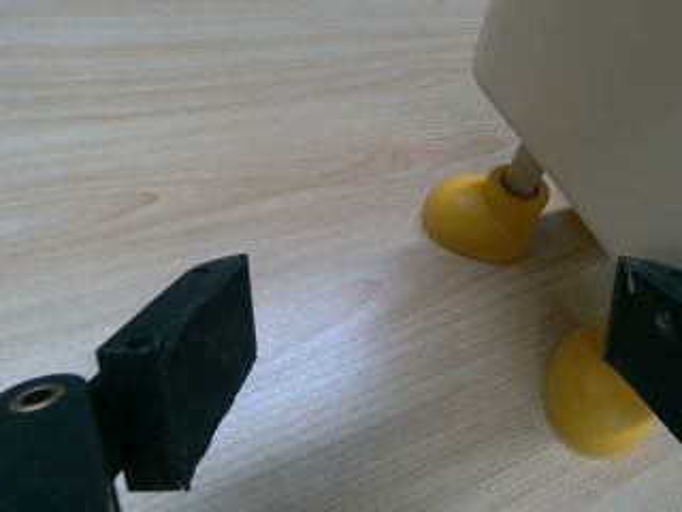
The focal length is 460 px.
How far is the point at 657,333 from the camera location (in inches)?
3.02

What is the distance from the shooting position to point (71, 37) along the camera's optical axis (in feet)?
0.766

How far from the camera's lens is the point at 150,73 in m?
0.226

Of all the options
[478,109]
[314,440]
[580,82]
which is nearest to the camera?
[580,82]

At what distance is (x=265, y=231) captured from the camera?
18.2cm

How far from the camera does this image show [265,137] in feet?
0.692

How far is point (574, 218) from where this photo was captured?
8.04 inches

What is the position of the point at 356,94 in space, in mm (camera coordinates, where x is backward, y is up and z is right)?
(-237, 82, 9)

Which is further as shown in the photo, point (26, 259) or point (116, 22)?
point (116, 22)

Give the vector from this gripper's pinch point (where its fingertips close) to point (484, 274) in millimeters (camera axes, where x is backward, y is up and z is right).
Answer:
(-69, 1, 37)

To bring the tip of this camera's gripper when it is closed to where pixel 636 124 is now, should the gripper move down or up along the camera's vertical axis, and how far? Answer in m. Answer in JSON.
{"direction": "up", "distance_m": 0.037}

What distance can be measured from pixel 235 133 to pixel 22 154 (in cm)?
8.0

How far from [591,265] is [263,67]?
18.5 centimetres

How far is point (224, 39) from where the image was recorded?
24.9 cm

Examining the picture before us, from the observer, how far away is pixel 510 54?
12.8 cm

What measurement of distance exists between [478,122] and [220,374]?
0.654ft

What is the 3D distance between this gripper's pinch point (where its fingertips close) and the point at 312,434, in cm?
6.1

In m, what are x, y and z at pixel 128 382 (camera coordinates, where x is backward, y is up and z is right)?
(-0.068, -0.018, -0.030)

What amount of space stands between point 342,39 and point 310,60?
0.030m

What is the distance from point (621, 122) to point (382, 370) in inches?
3.97

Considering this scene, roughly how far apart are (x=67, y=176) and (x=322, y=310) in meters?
0.111

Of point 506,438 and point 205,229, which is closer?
point 506,438

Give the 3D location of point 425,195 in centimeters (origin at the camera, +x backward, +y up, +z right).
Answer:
(-20.2, 2.7, 3.7)

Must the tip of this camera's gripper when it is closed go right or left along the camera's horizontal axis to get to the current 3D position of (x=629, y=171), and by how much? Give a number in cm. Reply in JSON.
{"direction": "right", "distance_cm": 4.7}

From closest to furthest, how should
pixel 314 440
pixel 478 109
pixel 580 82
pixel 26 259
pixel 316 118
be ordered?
pixel 580 82 < pixel 314 440 < pixel 26 259 < pixel 316 118 < pixel 478 109

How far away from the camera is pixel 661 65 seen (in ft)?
0.291
